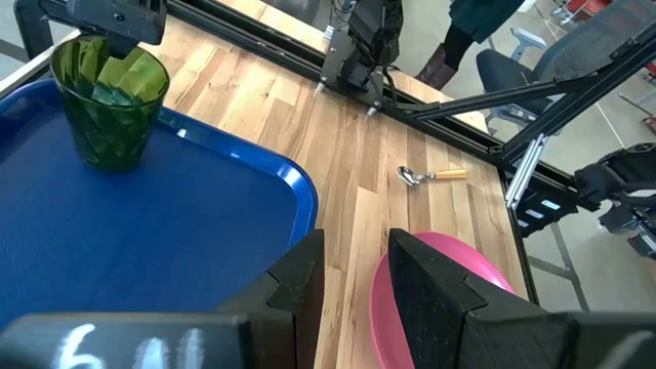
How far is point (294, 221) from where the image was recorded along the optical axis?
42.9cm

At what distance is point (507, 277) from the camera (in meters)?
0.539

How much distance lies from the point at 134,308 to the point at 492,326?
33.9 centimetres

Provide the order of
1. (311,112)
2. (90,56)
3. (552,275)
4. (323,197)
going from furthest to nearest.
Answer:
1. (552,275)
2. (311,112)
3. (323,197)
4. (90,56)

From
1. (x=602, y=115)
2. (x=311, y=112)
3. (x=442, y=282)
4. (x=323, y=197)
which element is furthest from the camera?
(x=602, y=115)

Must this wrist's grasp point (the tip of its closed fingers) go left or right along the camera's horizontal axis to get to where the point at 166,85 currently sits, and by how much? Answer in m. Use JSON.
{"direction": "left", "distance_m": 0.167}

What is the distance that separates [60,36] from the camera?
440 mm

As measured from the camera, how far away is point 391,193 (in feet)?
1.763

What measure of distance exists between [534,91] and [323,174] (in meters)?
0.403

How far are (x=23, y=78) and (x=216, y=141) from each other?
21.7 centimetres

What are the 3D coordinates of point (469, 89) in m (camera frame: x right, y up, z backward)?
(1.069, 0.751, -2.533)

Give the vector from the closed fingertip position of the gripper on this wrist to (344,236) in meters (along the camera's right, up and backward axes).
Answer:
(0.009, -0.047, -0.343)

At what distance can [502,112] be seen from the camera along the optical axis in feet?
6.888

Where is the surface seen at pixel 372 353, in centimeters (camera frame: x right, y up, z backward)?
(4.8, -18.8, -37.6)

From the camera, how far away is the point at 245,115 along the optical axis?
50.2cm

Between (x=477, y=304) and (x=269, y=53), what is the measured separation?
61.1cm

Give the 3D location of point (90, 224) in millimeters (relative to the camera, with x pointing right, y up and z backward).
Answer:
(-239, -37, -328)

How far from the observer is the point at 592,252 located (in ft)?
8.114

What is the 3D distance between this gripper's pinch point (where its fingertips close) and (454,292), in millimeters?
46

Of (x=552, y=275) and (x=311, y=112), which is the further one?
(x=552, y=275)

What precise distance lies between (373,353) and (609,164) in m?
0.704

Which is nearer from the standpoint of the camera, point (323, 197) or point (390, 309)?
point (390, 309)

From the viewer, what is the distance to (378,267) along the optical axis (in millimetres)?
408

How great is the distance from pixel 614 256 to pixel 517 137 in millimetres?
2723

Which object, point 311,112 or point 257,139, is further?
point 311,112

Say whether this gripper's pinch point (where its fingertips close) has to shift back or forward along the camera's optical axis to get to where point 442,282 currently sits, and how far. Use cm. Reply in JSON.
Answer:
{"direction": "back", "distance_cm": 4.0}

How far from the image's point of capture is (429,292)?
2.90 inches
